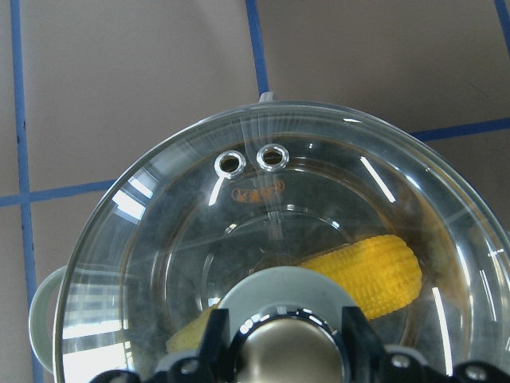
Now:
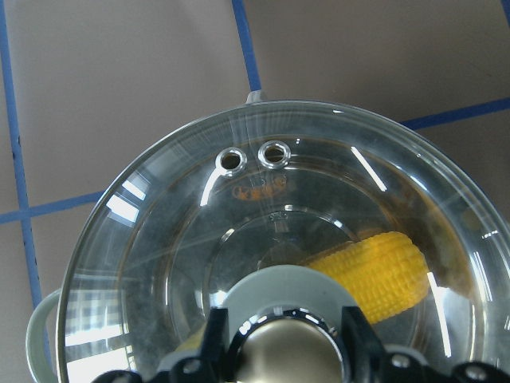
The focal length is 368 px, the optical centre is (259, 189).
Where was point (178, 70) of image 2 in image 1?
[189, 68]
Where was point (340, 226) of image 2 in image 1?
[338, 227]
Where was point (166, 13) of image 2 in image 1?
[180, 12]
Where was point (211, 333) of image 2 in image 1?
on the gripper
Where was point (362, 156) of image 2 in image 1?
[369, 162]
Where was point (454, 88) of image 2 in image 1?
[454, 106]
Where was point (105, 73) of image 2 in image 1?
[116, 65]
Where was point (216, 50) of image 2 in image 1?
[227, 52]
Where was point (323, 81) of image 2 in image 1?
[330, 90]
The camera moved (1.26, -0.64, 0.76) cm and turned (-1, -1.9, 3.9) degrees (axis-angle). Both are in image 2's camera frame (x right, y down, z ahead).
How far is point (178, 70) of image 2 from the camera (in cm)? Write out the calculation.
Match in image 1: (189, 68)
Lens distortion: small
Without the rotation = (189, 68) rotated by (1, 1.9, -3.9) degrees = (193, 66)
Parallax in x = 193 - 178 = 15 px
Pixels from centre = 193 - 259 = -66 px
Depth = (focal length × move right - pixels from centre × move ahead) / parallax = (368 × 1.26 - (-66) × 0.76) / 15 = (463.68 - (-50.16)) / 15 = 513.84 / 15 = 34.3 cm
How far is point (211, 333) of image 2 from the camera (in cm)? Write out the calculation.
Match in image 1: it moves with the camera, so can't triangulate
Depth by eye ≈ 13.3 cm
